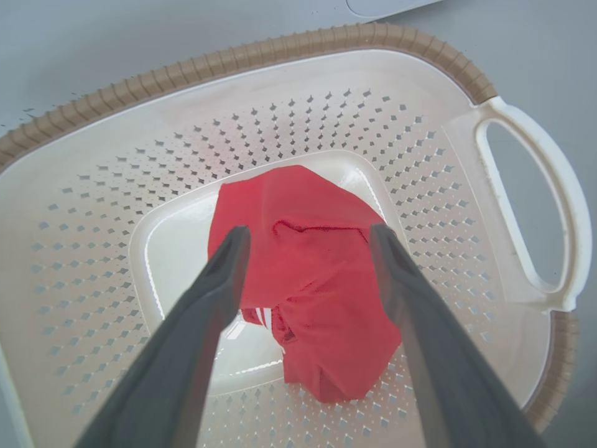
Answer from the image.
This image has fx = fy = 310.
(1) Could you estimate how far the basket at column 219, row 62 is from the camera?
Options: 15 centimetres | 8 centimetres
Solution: 15 centimetres
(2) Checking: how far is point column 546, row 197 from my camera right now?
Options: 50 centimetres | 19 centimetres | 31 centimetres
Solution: 31 centimetres
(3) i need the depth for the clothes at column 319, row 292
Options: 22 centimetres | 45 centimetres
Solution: 22 centimetres
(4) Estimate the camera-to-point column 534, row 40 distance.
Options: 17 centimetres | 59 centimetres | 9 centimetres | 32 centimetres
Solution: 32 centimetres
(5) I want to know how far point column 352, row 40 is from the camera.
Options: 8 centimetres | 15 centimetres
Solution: 15 centimetres
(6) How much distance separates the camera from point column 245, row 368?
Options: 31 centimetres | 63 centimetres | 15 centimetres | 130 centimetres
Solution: 31 centimetres
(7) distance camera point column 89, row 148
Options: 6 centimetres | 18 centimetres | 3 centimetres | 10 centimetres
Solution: 18 centimetres
